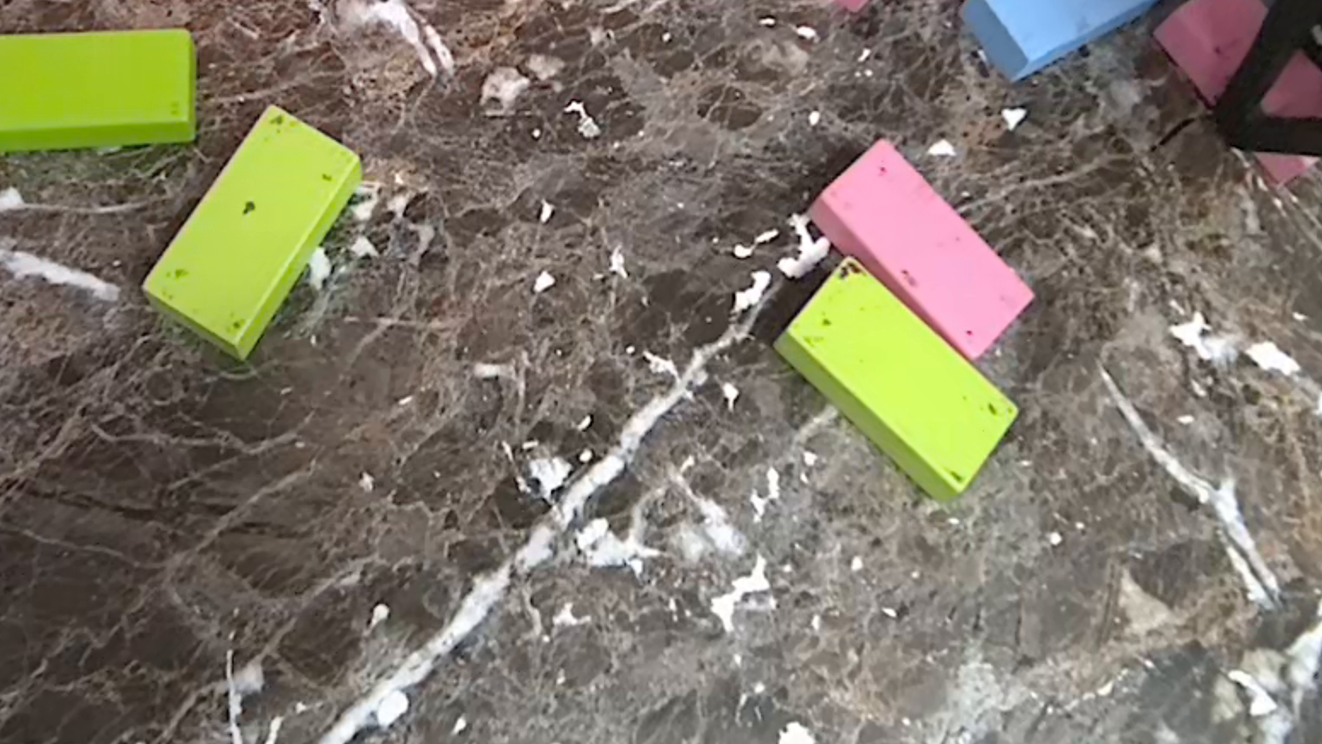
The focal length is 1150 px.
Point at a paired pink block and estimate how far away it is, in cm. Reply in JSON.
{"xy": [882, 212], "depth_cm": 33.3}
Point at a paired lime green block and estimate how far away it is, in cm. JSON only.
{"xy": [872, 354], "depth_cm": 31.5}
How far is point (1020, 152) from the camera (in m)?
0.363
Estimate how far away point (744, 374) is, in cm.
32.6
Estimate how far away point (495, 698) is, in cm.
28.7
